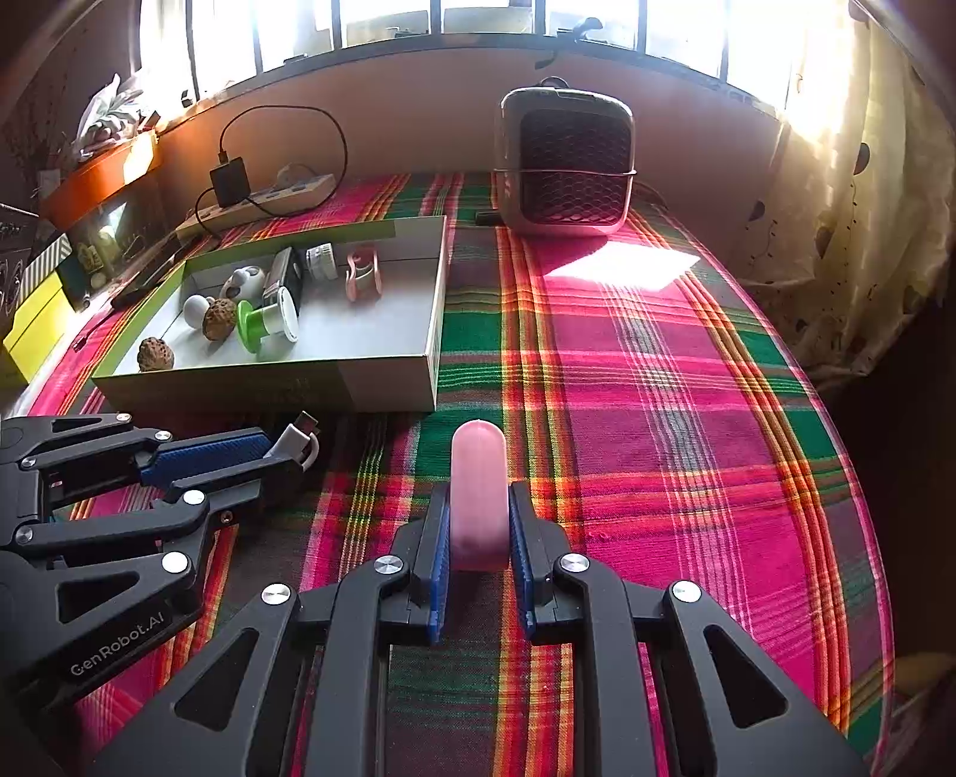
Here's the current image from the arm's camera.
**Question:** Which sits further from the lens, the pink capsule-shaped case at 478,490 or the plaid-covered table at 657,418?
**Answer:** The plaid-covered table

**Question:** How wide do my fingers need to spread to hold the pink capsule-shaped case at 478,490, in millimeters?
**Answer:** 17 millimeters

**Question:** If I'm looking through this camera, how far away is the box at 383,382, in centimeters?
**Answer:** 15.1 centimeters

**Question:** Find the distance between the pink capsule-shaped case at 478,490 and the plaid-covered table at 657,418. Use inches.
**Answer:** 4.2 inches

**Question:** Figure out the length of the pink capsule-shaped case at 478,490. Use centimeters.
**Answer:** 4.8 centimeters

